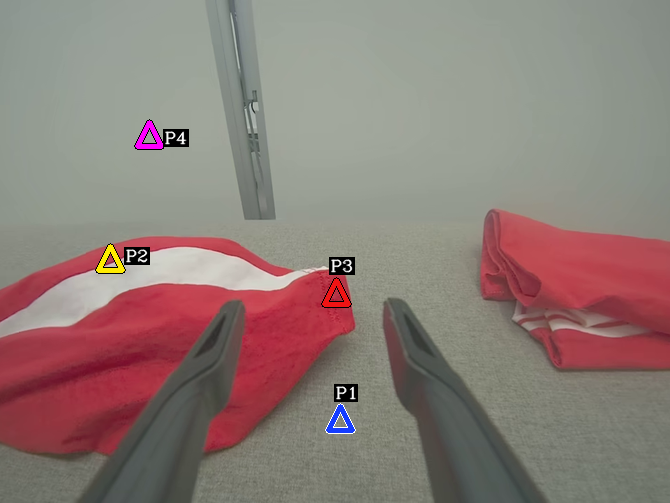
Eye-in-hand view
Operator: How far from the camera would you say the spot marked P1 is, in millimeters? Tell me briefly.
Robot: 191 millimetres.
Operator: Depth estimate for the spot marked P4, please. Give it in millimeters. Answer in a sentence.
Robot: Its depth is about 704 millimetres.
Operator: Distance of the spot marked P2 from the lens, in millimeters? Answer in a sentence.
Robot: I'd say 231 millimetres.
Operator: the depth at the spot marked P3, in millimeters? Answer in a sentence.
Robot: It's roughly 232 millimetres from the lens.
